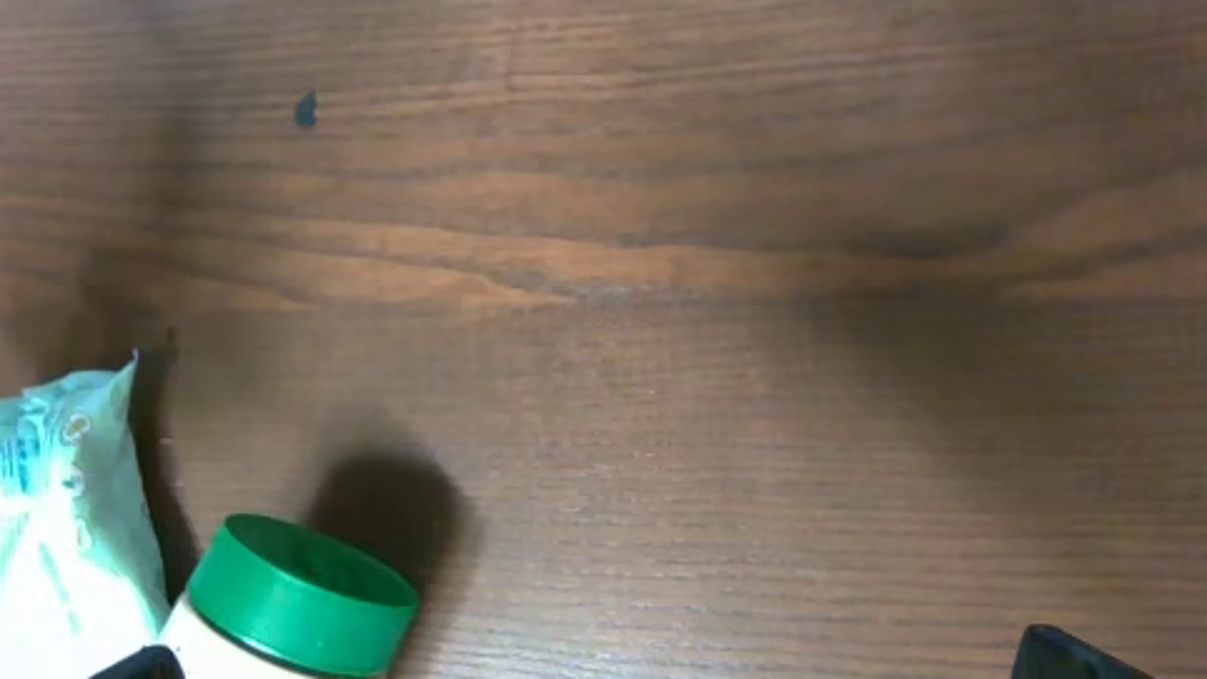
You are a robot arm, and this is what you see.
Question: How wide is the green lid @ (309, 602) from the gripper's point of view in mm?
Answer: 62 mm

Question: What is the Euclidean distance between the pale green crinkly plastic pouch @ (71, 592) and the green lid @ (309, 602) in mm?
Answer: 117 mm

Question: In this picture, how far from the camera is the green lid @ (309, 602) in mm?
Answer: 227 mm

